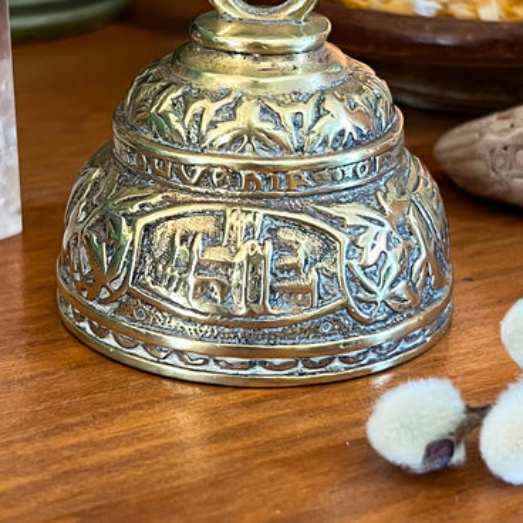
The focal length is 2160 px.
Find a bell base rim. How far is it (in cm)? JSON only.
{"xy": [273, 377], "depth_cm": 32.8}
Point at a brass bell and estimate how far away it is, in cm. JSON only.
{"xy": [257, 201], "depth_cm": 32.9}
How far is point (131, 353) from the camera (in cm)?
33.4
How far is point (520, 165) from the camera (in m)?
0.396
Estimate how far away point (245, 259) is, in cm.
32.5
